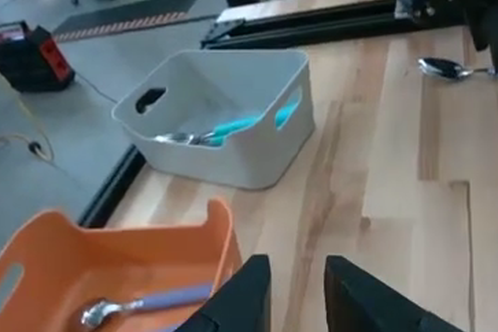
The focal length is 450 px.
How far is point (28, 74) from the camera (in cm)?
294.1
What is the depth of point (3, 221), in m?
2.085
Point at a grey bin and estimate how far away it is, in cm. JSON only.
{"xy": [227, 117], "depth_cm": 55.4}
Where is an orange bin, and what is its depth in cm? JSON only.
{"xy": [76, 290], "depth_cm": 41.2}
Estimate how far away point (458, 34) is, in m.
0.545
